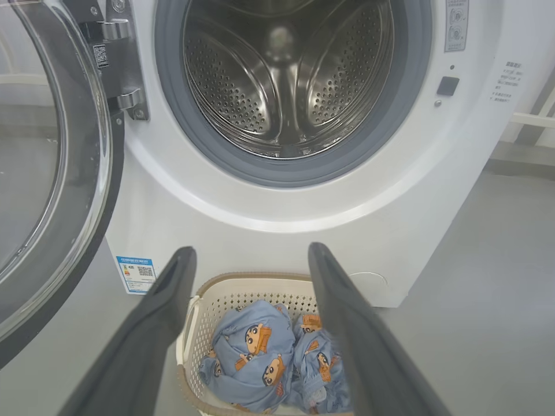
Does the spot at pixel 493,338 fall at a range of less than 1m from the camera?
yep
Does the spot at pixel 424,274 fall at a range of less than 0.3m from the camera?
nope
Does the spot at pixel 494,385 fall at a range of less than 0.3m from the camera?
nope
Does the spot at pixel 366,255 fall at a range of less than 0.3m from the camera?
nope
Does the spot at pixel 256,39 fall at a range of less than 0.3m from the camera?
nope
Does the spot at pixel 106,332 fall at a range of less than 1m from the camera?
yep
